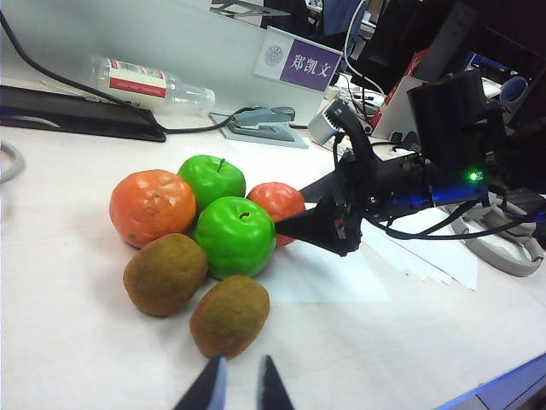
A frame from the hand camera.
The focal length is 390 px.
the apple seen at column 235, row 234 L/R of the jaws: left
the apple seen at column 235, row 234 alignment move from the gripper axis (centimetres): left 3.2 / down 10.9
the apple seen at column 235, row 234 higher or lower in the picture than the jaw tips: higher
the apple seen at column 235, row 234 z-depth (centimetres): 34.3
